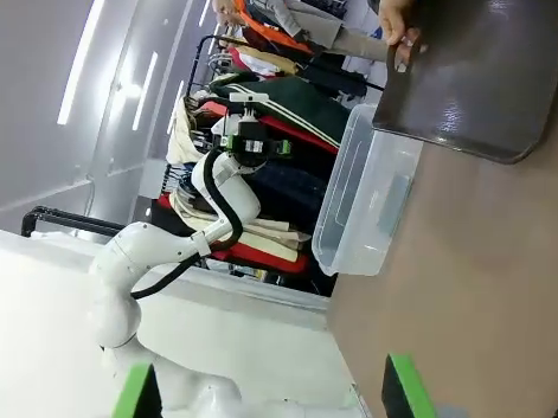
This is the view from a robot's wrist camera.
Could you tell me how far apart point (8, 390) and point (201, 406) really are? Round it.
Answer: about 183 centimetres
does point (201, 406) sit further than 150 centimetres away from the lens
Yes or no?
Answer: no
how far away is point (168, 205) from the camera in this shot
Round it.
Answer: about 211 centimetres
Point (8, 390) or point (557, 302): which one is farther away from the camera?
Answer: point (8, 390)
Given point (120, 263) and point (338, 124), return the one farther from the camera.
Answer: point (338, 124)
